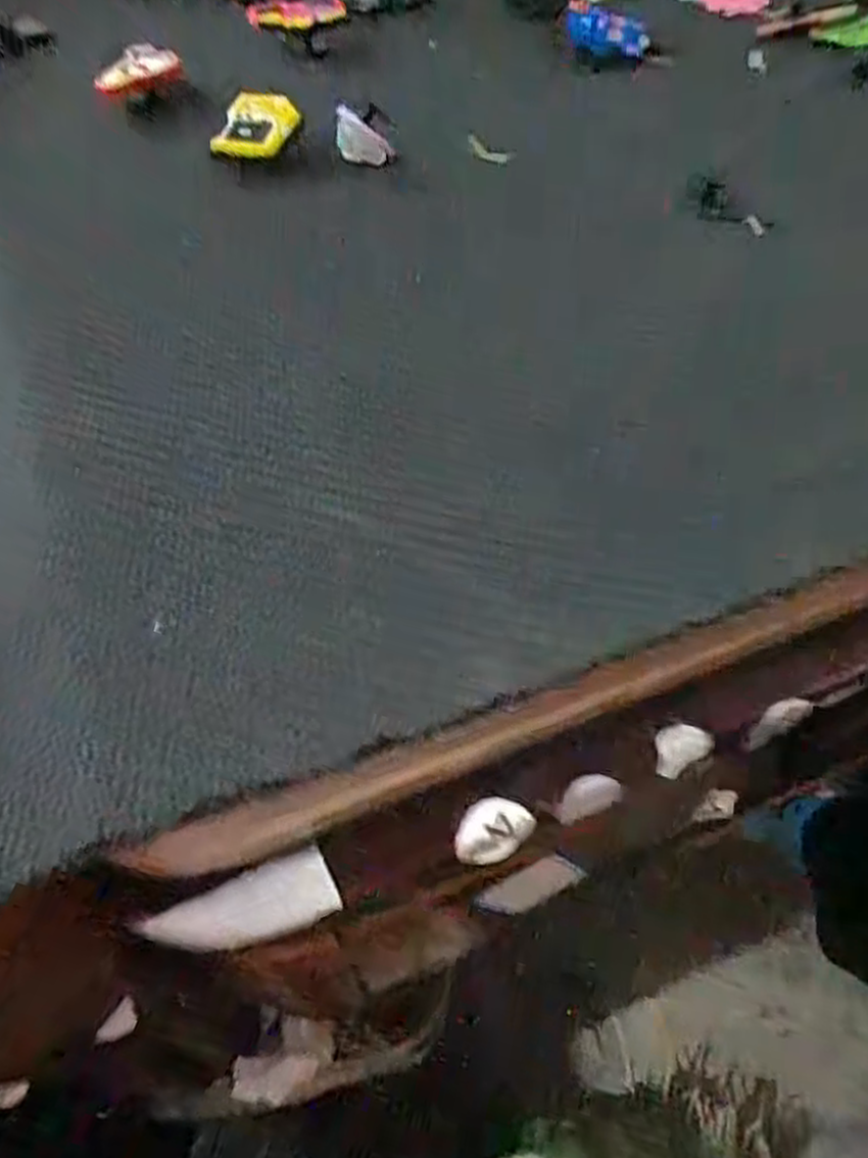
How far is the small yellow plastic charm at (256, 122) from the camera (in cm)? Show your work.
Edge pixels: (221, 128), (301, 128)
Actual span ≈ 2.2 cm
Apparent span = 301 - 221 = 80 px
Focal length ≈ 790 px
Distance = focal length * actual span / apparent span = 790 * 2.2 / 80 = 21.7 cm
